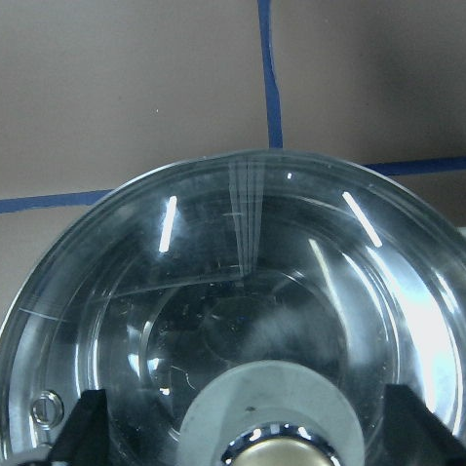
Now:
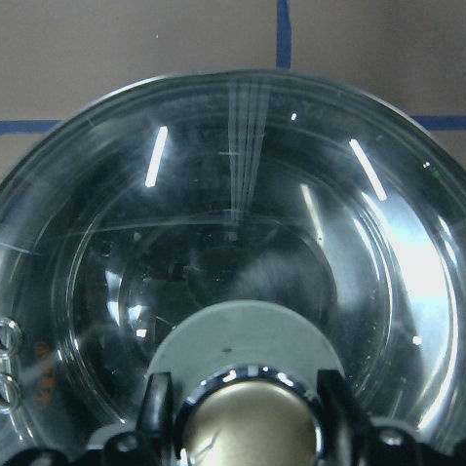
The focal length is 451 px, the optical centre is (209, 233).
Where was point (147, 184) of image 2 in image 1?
[160, 251]
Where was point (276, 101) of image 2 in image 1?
[271, 174]
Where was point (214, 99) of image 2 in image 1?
[216, 177]
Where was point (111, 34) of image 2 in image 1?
[115, 113]
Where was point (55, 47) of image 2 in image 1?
[65, 128]
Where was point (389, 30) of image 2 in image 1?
[369, 88]
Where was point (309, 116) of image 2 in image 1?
[303, 185]
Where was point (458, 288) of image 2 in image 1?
[457, 333]
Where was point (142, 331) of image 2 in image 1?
[166, 390]
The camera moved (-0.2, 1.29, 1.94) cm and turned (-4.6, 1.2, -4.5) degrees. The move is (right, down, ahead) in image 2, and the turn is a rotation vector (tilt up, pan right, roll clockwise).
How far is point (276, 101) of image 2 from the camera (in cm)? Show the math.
In image 1: (271, 174)
Lens distortion: small
Without the rotation = (271, 174) rotated by (4.6, -1.2, 4.5) degrees = (268, 142)
Disparity in y = 142 - 101 = 41 px
Pixels from centre = 142 - 233 = -91 px
Depth = (focal length · move down - pixels from centre · move ahead) / disparity = (451 · 1.29 - (-91) · 1.94) / 41 = (581.79 - (-176.54)) / 41 = 758.33 / 41 = 18.5 cm
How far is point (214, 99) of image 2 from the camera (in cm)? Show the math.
In image 1: (216, 177)
Lens distortion: small
Without the rotation = (216, 177) rotated by (4.6, -1.2, 4.5) degrees = (212, 140)
Disparity in y = 140 - 99 = 41 px
Pixels from centre = 140 - 233 = -93 px
Depth = (focal length · move down - pixels from centre · move ahead) / disparity = (451 · 1.29 - (-93) · 1.94) / 41 = (581.79 - (-180.42)) / 41 = 762.21 / 41 = 18.6 cm
